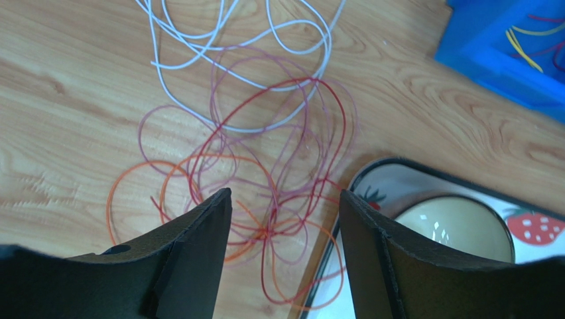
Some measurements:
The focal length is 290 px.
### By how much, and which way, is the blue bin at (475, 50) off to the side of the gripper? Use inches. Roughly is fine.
6 right

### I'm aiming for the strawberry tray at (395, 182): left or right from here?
right

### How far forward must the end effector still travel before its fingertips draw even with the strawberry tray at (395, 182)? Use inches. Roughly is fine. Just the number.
3

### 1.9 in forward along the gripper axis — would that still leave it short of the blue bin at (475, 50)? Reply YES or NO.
YES

